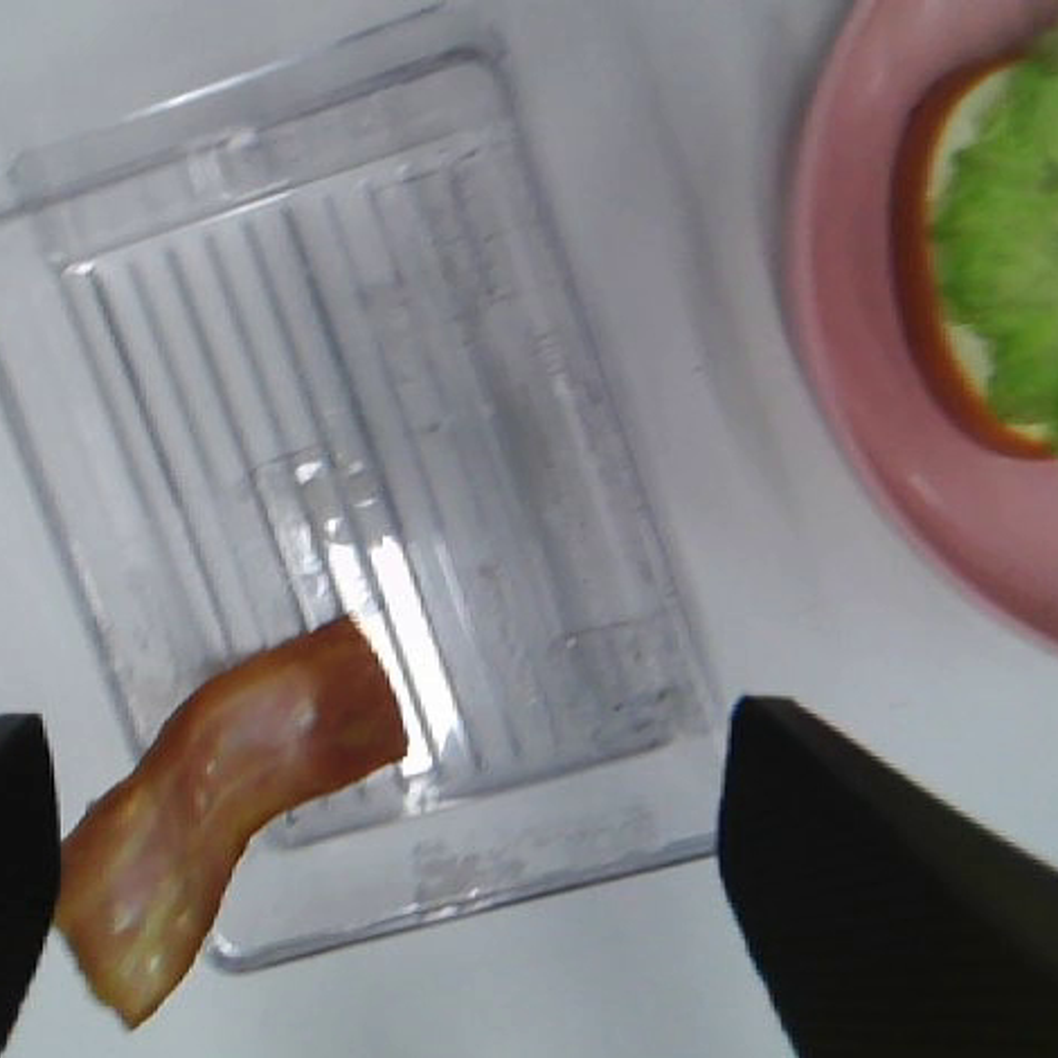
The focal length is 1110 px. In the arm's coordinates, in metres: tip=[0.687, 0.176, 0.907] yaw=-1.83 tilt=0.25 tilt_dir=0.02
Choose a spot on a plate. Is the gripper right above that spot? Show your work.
Plate: pixel (1011, 527)
Going straight down, the gripper lands at: (413, 528)
Gap right in the image ≈ 0.150 m
Gap up in the image ≈ 0.006 m
Image right, in the arm's axes = (cos(yaw), sin(yaw)) = (cos(-1.83), sin(-1.83)) = (-0.256, -0.967)
Image up, in the arm's axes = (-sin(yaw), cos(yaw)) = (0.967, -0.256)
Move = gap right * image right + gap up * image up = 0.150 * (-0.256, -0.967) + 0.006 * (0.967, -0.256) = (-0.033, -0.147) m
Target = tip + move = (0.687, 0.176) + (-0.033, -0.147) = (0.654, 0.029) m
Distance to move = sqrt((-0.033)^2 + (-0.147)^2) = 0.151 m
Lined up (within 0.02 m)? 0.151 >= 0.02, so no
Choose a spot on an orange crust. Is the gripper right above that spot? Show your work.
Orange crust: pixel (921, 309)
Going straight down, the gripper lands at: (413, 528)
Gap right in the image ≈ 0.119 m
Gap up in the image ≈ 0.058 m
Image right, in the arm's axes = (cos(yaw), sin(yaw)) = (cos(-1.83), sin(-1.83)) = (-0.256, -0.967)
Image up, in the arm's axes = (-sin(yaw), cos(yaw)) = (0.967, -0.256)
Move = gap right * image right + gap up * image up = 0.119 * (-0.256, -0.967) + 0.058 * (0.967, -0.256) = (0.026, -0.130) m
Target = tip + move = (0.687, 0.176) + (0.026, -0.130) = (0.713, 0.046) m
Distance to move = sqrt(0.026^2 + (-0.130)^2) = 0.133 m
Lined up (within 0.02 m)? 0.133 >= 0.02, so no
